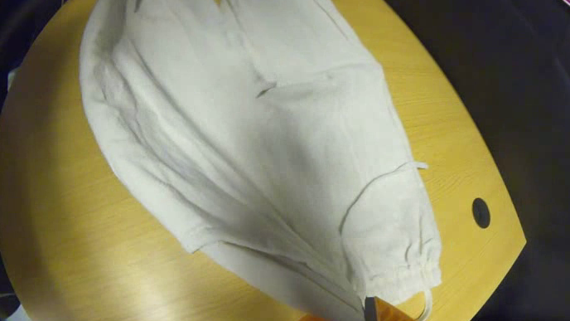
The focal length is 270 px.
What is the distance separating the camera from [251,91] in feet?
0.854

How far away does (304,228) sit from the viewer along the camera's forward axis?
0.221 m

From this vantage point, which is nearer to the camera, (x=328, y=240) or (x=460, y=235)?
(x=328, y=240)

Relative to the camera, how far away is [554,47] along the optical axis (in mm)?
203

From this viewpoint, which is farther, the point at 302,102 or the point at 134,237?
the point at 302,102

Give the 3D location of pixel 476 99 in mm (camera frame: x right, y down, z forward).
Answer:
(358, -146, 404)

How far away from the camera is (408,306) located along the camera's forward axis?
0.227 meters

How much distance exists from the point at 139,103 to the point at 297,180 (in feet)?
0.541

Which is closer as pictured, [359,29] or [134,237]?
[134,237]

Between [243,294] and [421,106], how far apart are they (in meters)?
0.391

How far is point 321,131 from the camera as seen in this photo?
0.277m

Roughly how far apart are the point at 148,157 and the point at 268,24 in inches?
10.01

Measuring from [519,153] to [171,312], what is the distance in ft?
1.856

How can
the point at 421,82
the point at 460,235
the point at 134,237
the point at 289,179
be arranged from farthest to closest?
the point at 421,82
the point at 460,235
the point at 289,179
the point at 134,237

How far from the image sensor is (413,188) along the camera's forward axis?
29.0cm

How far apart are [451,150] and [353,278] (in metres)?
0.299

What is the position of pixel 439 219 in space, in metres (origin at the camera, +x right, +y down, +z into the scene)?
(0.200, 0.087, 0.296)

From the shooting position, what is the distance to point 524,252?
1.187ft

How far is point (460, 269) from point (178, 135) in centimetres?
38.1

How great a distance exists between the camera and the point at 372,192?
10.61 inches

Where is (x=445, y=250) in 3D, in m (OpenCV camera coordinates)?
(0.204, 0.133, 0.279)

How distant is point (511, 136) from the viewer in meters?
0.350

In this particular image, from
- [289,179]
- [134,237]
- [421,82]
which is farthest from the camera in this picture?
[421,82]
